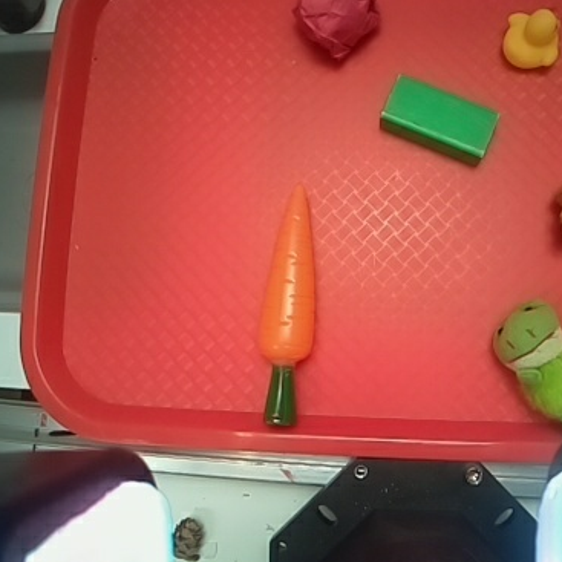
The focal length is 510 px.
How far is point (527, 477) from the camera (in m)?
0.275
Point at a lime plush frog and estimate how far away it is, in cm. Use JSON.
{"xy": [548, 360], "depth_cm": 25.1}
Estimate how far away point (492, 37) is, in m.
0.299
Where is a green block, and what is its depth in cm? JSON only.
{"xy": [440, 117], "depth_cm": 28.1}
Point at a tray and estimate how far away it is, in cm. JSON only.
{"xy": [91, 230], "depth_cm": 30.1}
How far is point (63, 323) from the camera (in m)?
0.296
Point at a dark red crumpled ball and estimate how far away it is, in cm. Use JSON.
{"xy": [337, 8], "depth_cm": 26.9}
